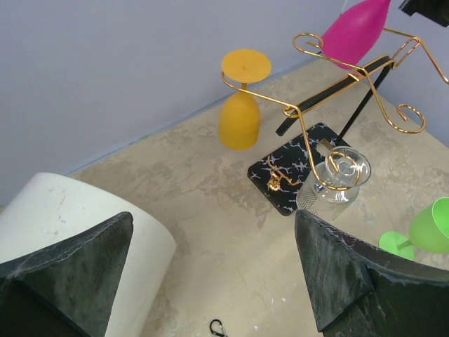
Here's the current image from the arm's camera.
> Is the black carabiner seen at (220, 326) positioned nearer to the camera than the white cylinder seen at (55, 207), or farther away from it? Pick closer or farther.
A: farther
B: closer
A
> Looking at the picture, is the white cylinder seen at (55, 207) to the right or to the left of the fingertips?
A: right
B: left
B
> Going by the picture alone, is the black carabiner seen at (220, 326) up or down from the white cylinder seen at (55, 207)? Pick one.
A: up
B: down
B
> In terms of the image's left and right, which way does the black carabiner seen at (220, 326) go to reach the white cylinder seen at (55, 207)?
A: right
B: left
B
